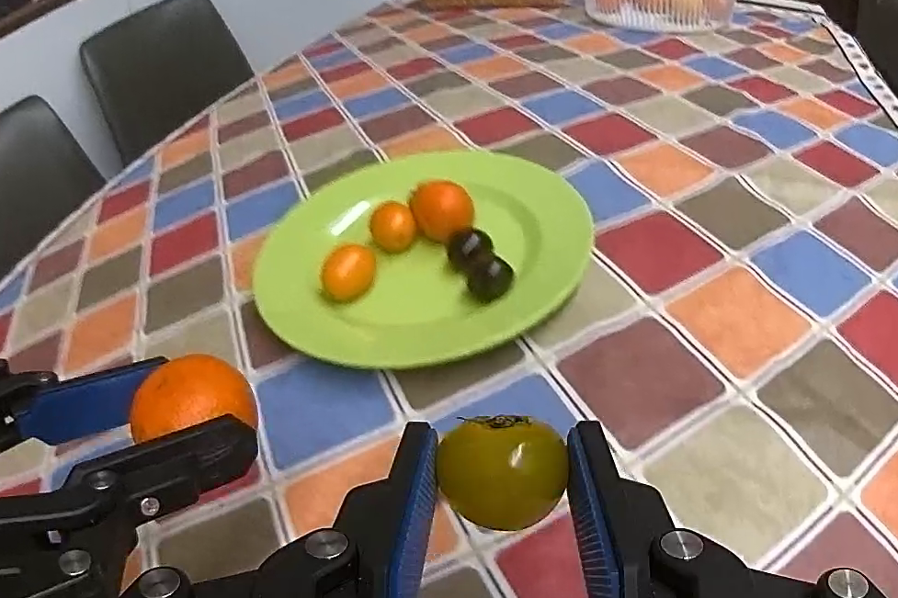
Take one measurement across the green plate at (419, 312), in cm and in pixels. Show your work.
True size ≈ 21.5 cm
Edges: (256, 299), (591, 220)
Apparent size = √((591 - 256)² + (299 - 220)²) = 344 px
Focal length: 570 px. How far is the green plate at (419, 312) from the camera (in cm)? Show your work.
Depth = focal length × true size / apparent size = 570 × 21.5 / 344 = 35.6 cm
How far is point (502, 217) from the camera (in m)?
0.39
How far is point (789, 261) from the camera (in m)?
0.34
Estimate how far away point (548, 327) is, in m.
0.31
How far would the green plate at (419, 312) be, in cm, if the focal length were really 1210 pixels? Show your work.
Depth = focal length × true size / apparent size = 1210 × 21.5 / 344 = 75.6 cm
